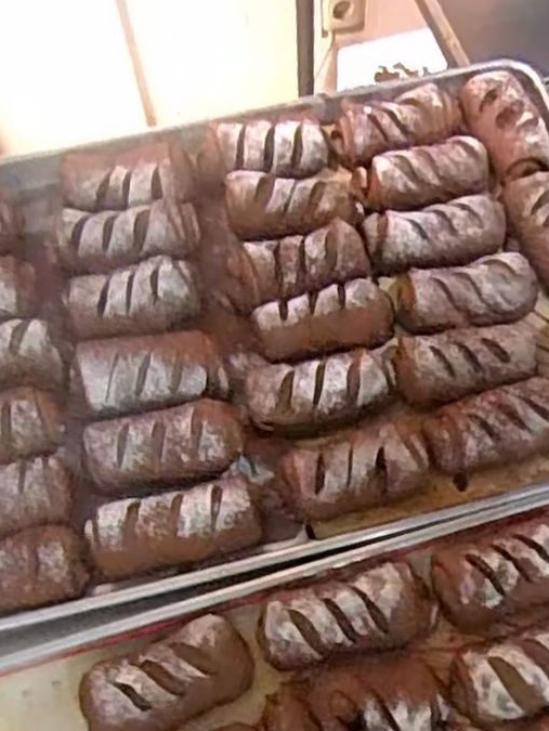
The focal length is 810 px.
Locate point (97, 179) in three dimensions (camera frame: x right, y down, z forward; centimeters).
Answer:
(-14.1, -14.8, 69.6)

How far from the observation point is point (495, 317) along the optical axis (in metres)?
0.634

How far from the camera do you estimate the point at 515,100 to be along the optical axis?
2.302 ft

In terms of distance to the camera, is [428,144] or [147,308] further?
[428,144]

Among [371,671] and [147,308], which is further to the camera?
[147,308]

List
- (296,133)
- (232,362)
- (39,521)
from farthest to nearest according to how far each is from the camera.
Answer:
(296,133)
(232,362)
(39,521)

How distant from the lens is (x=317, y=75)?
1518mm

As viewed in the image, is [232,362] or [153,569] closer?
[153,569]

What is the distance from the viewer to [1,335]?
0.623m

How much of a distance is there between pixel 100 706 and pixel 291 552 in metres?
0.159

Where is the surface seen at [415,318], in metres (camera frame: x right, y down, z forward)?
(0.111, -0.036, 0.640)

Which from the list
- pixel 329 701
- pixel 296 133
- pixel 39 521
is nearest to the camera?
pixel 329 701

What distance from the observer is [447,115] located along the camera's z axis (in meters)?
0.712

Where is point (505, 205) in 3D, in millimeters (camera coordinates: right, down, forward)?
(191, -131, 680)

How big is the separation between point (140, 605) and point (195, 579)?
4.0 centimetres

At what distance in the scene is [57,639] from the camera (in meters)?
0.535

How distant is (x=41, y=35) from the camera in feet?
4.735

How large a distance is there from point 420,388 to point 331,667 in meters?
0.216

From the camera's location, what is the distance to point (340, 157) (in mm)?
729

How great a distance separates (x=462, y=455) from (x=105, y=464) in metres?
0.257

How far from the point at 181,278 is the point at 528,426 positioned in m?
0.286

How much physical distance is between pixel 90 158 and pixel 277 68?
872 millimetres

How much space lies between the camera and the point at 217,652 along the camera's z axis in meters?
0.505
